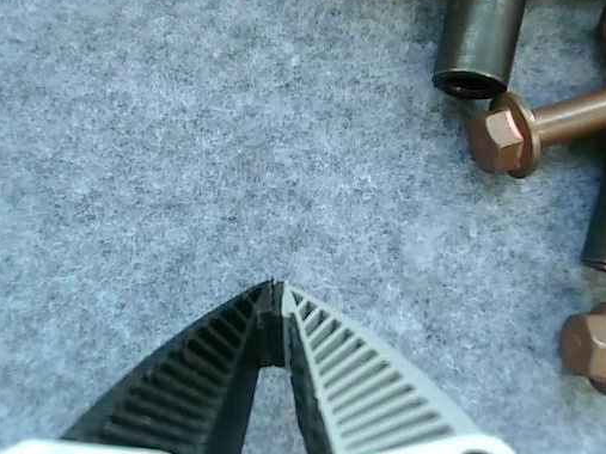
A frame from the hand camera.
front-most of pixel (171, 403), pixel (457, 385):
pixel (171, 403)
camera depth of the hex-headed bolt @ (592, 347):
112 millimetres
pixel (265, 453) distance from viewpoint:
124 millimetres
depth at pixel (577, 47):
126 millimetres
pixel (457, 385) distance from the hex-headed bolt @ (592, 347):
29 millimetres
pixel (40, 237) distance from viewpoint:
126 millimetres
pixel (391, 63) camera distance:
127 millimetres
